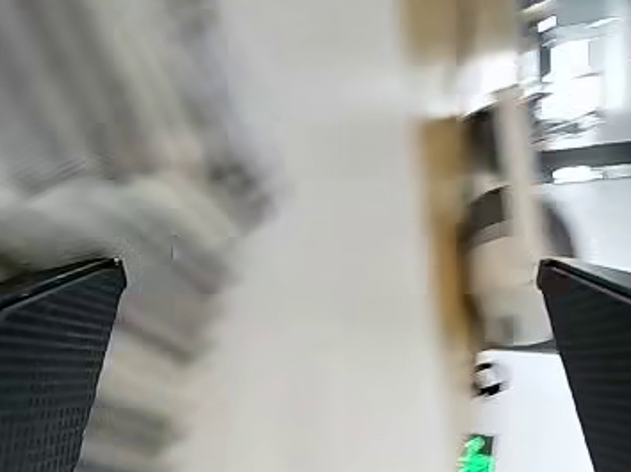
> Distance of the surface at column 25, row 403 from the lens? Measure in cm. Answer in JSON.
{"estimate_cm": 7.4}
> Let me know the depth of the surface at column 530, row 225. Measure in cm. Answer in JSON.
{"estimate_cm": 49.8}
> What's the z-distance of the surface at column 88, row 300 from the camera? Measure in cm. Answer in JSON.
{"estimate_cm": 9.2}
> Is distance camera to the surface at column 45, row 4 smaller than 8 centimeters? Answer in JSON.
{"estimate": false}
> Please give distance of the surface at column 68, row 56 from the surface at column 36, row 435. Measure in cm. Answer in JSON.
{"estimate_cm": 7.1}
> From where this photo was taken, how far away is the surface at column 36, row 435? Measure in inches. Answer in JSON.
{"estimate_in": 3.0}
